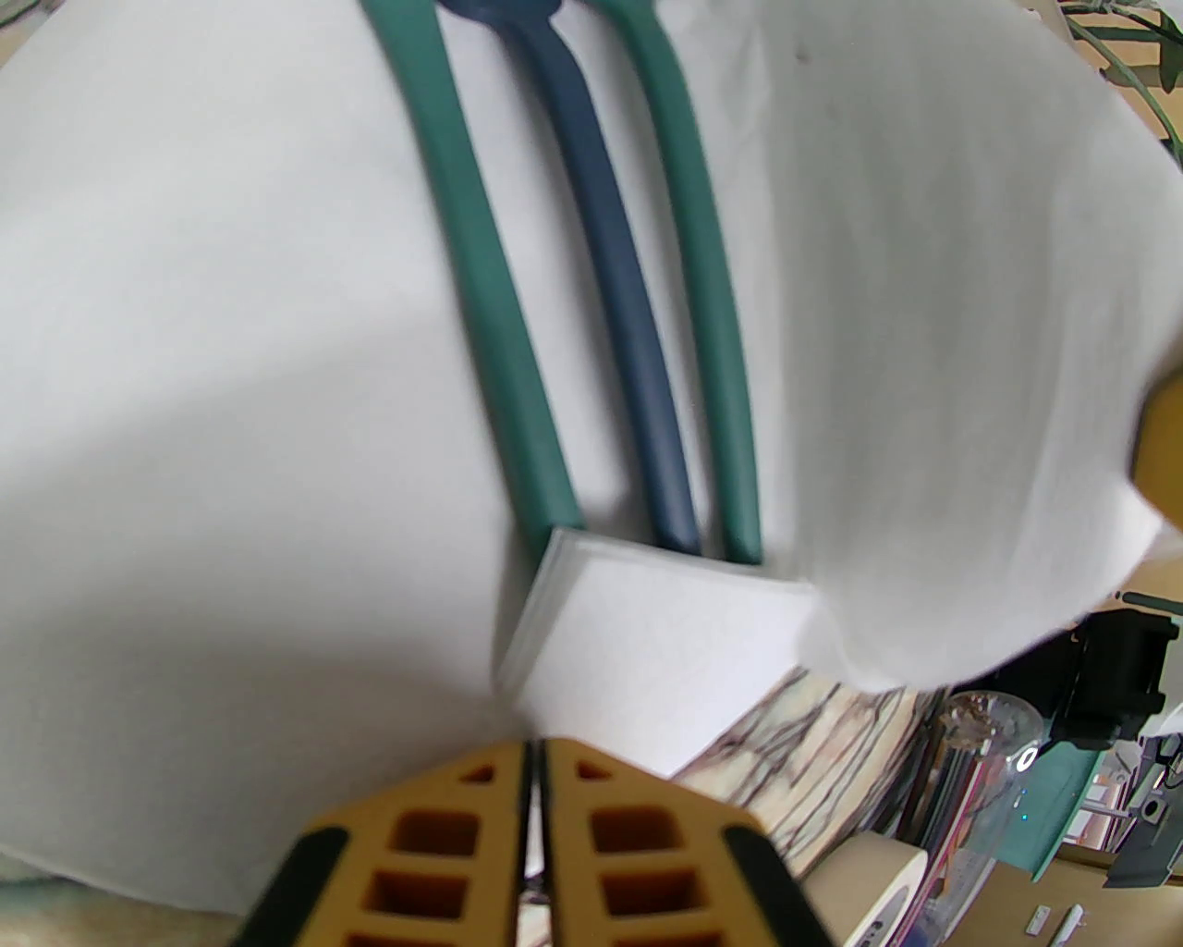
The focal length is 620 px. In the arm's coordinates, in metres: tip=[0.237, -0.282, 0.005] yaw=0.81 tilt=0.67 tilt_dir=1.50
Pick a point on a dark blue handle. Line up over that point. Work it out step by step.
Dark blue handle: pixel (519, 21)
Spot straight below the gripper: (505, 739)
Offset right in the image ≈ -0.004 m
Offset up in the image ≈ 0.110 m
Image right, in the arm's axes = (cos(yaw), sin(yaw)) = (cos(0.81), sin(0.81)) = (0.689, 0.724)
Image up, in the arm's axes = (-sin(yaw), cos(yaw)) = (-0.724, 0.689)
Move = offset right * image right + offset up * image up = -0.004 * (0.689, 0.724) + 0.110 * (-0.724, 0.689) = (-0.082, 0.073) m
Goal = tip + move = (0.237, -0.282) + (-0.082, 0.073) = (0.155, -0.209) m
Distance to move = sqrt((-0.082)^2 + 0.073^2) = 0.110 m
Already lined up (within 0.02 m)? 0.110 >= 0.02, so no
